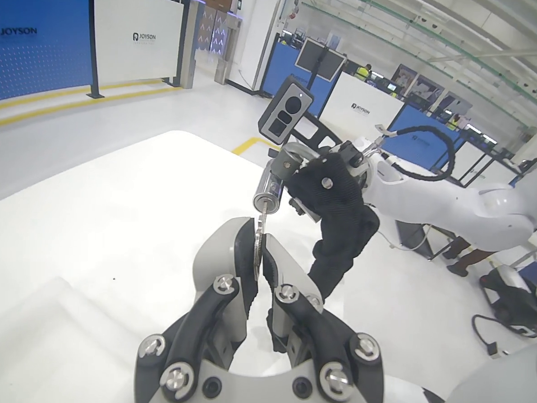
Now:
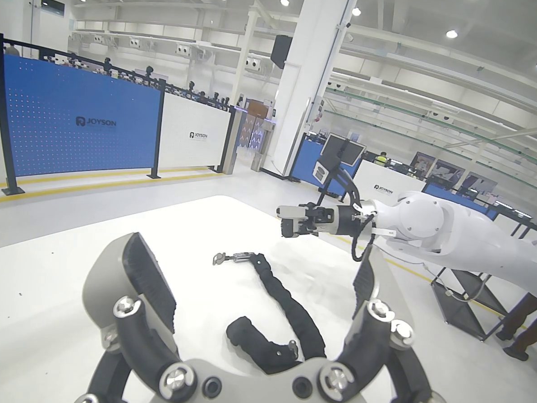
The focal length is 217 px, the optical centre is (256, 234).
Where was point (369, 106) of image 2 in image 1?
[353, 2]
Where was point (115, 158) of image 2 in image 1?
[43, 76]
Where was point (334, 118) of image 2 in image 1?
[313, 14]
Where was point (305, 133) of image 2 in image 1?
[278, 34]
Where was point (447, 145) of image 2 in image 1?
[431, 59]
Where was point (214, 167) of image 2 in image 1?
[169, 79]
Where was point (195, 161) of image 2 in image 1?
[144, 72]
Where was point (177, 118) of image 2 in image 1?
[113, 14]
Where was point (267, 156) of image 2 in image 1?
[233, 64]
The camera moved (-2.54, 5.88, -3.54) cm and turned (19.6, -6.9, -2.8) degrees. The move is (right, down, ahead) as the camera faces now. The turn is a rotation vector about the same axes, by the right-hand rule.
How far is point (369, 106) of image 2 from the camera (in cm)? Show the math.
In image 1: (353, 2)
Lens distortion: too large to triangulate
Estimated depth ≈ 452.6 cm
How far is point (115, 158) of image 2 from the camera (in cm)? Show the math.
In image 1: (43, 76)
Lens distortion: too large to triangulate
Estimated depth ≈ 237.8 cm
